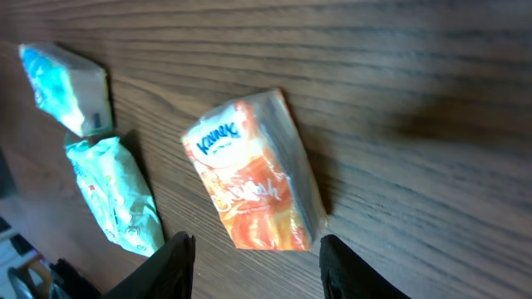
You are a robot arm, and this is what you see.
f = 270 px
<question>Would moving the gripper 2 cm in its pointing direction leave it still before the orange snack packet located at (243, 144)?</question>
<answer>yes</answer>
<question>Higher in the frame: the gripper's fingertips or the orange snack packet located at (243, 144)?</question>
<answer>the orange snack packet located at (243, 144)</answer>
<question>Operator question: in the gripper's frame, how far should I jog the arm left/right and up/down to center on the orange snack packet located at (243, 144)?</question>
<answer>left 0.9 cm, then up 2.4 cm</answer>
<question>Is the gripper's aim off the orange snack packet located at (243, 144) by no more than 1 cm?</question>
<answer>no</answer>
